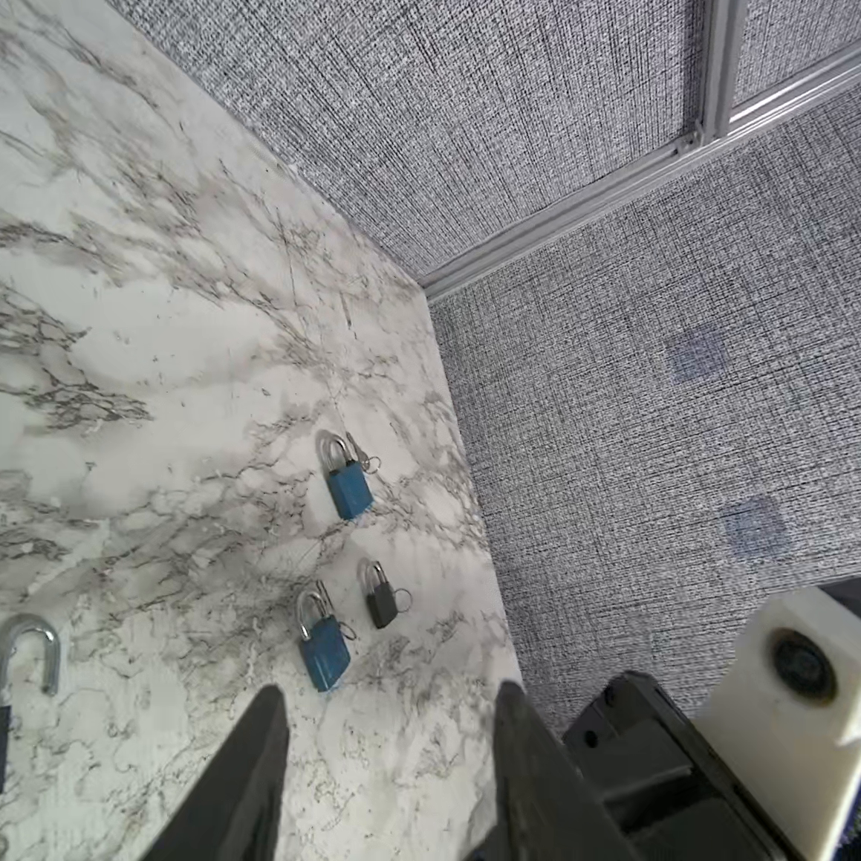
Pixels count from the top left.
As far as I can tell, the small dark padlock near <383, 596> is 0.447 meters from the camera.
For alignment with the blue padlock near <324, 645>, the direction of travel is left.
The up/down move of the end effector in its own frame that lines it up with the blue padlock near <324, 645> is 0.199 meters down.
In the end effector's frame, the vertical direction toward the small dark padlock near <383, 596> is down.
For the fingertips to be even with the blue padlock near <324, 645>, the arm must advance 0.189 meters.
